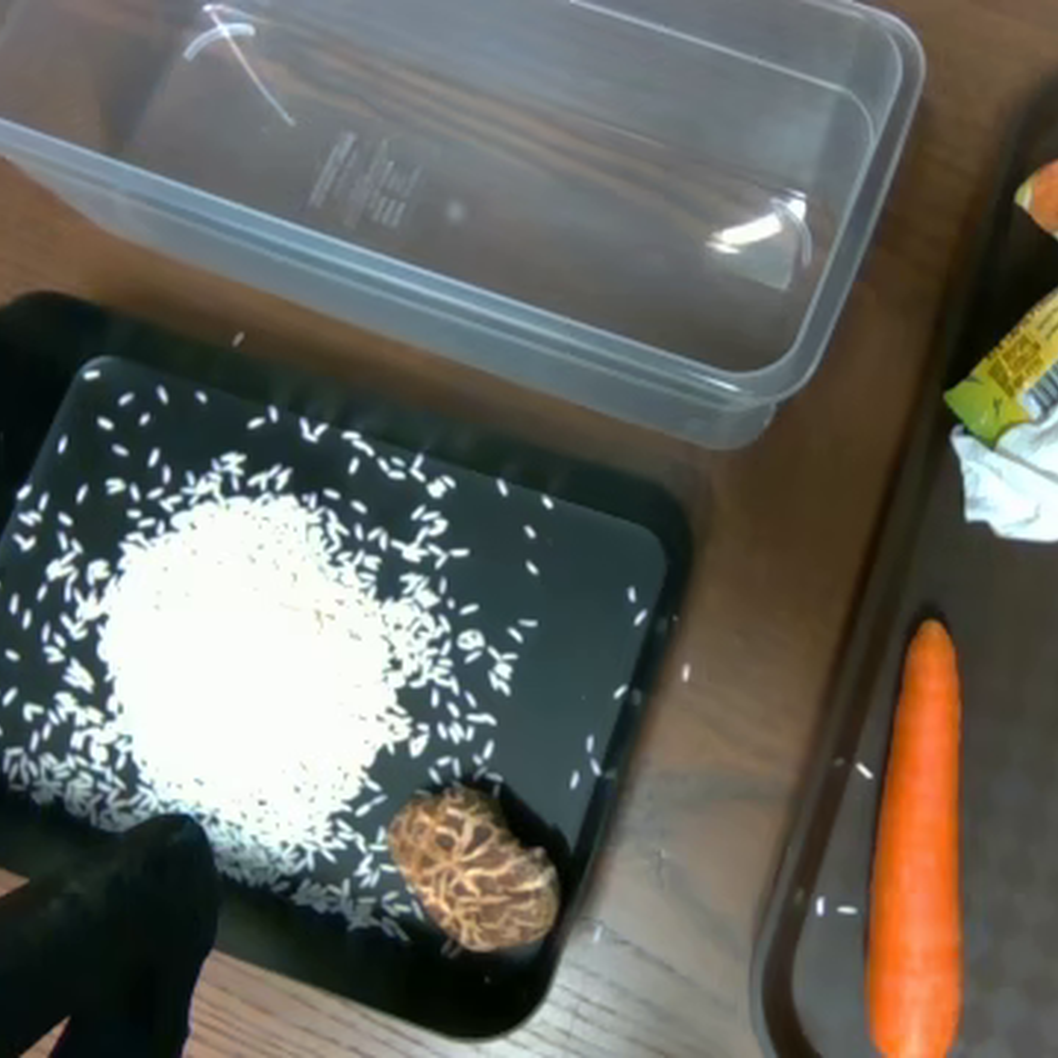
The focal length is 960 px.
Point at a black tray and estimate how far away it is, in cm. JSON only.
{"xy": [471, 997], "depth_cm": 32.0}
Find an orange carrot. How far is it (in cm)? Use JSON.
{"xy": [915, 944], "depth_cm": 30.2}
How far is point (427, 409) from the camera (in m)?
0.369
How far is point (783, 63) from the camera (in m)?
0.316
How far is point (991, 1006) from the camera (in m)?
0.323
